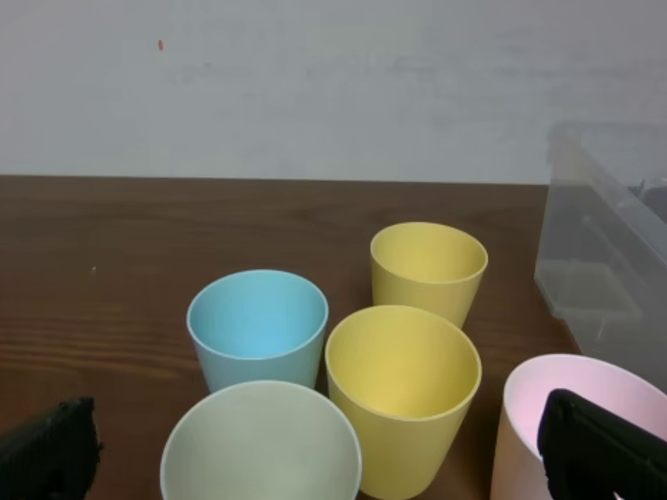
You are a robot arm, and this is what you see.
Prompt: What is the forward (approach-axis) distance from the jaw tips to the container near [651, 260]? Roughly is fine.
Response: 13 centimeters or so.

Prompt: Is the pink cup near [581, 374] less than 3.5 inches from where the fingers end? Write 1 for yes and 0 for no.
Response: 0

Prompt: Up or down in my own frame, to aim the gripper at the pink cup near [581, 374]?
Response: You'd move down.

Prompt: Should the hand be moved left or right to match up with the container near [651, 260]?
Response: I'm going with right.

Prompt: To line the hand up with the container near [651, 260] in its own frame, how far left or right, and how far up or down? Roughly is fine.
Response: Go 17 centimeters right and 3 centimeters down.

